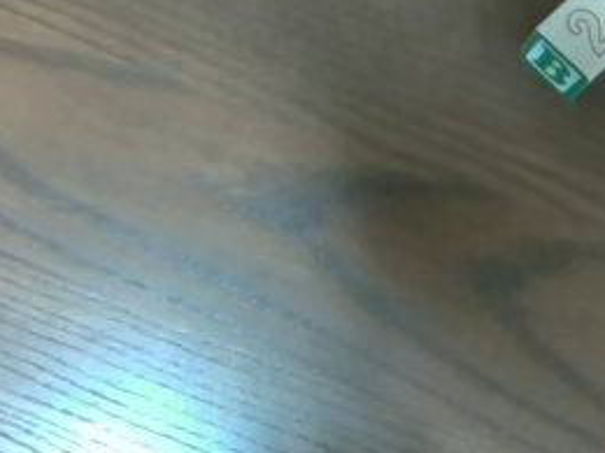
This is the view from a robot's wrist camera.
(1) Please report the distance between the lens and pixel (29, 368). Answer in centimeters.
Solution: 31.5 cm.
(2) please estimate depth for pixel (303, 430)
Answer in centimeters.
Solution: 31.2 cm.
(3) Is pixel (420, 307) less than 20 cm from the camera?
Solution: No.
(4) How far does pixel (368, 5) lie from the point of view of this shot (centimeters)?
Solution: 33.1 cm.
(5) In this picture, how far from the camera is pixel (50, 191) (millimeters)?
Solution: 323 mm.
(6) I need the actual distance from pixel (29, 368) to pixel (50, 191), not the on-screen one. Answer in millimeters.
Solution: 75 mm.
